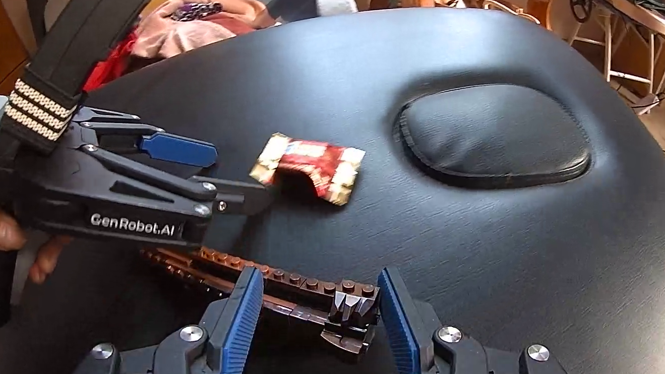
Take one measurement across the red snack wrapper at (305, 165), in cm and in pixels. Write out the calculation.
True span ≈ 6.3 cm
Edges: (260, 153), (355, 179)
Span in pixels = √((355 − 260)² + (179 − 153)²) = 98 px
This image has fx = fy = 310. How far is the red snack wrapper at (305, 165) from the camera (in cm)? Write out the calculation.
Depth = focal length × true span ÷ span in pixels = 310 × 6.3 ÷ 98 = 19.9 cm
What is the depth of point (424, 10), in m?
0.356
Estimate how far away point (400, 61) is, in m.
0.275
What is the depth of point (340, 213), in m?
0.177
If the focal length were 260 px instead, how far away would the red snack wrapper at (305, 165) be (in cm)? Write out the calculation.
Depth = focal length × true span ÷ span in pixels = 260 × 6.3 ÷ 98 = 16.7 cm
